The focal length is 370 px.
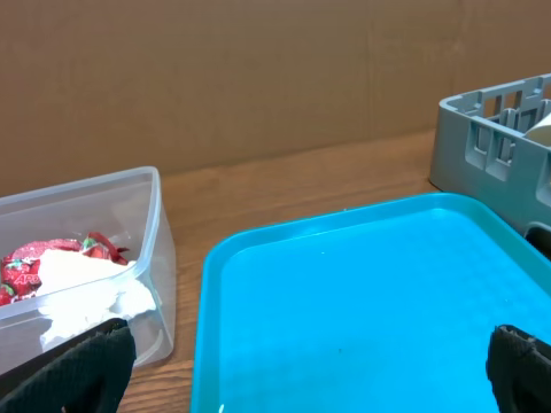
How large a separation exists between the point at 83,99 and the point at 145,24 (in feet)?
0.47

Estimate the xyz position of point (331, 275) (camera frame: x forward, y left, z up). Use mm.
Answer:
(352, -53, -66)

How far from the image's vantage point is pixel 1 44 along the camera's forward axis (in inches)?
20.90

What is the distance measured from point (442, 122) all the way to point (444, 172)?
61mm

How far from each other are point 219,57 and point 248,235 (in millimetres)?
287

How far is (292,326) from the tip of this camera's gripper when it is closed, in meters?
0.23

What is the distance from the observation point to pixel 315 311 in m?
0.32

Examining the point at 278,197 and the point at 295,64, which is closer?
the point at 278,197

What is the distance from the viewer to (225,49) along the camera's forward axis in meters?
0.54

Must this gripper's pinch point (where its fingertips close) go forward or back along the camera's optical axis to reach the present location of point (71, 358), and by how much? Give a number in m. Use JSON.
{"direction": "back", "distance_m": 0.019}

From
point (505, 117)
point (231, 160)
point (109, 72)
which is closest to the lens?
point (505, 117)

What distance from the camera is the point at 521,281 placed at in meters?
0.30

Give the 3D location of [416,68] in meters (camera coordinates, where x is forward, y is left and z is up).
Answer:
(0.567, -0.222, 0.218)

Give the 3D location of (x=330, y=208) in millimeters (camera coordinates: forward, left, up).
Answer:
(458, -68, -2)

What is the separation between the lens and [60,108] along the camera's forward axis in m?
0.57

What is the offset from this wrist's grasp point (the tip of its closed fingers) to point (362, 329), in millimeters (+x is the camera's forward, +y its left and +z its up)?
(197, -61, -65)

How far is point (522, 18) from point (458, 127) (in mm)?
308

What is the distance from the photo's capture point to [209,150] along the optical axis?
2.028 ft

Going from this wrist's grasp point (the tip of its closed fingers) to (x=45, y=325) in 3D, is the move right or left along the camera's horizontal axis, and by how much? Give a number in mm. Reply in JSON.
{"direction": "left", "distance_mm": 155}

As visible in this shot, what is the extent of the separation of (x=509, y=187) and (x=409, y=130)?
29.6cm

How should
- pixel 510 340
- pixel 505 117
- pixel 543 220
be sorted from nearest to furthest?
pixel 510 340 → pixel 543 220 → pixel 505 117

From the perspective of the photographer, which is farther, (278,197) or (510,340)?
(278,197)

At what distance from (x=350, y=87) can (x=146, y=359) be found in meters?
0.47

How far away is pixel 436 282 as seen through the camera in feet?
1.04

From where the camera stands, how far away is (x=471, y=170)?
1.283 feet

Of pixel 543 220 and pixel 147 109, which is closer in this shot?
pixel 543 220

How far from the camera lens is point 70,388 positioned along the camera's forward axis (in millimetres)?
76
